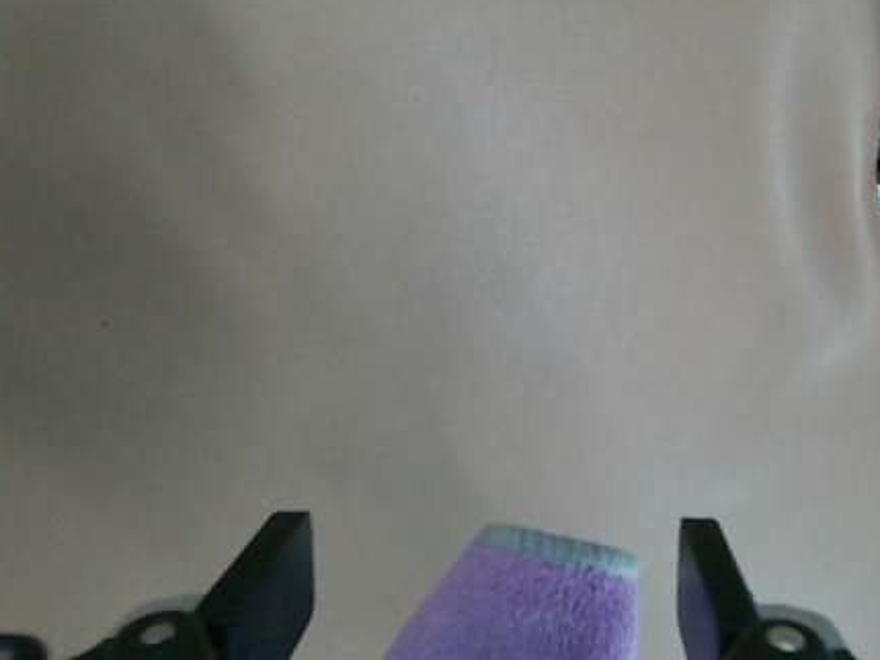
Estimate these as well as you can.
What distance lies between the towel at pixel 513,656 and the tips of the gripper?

About 0.016 meters

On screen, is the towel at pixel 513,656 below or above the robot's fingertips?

Below

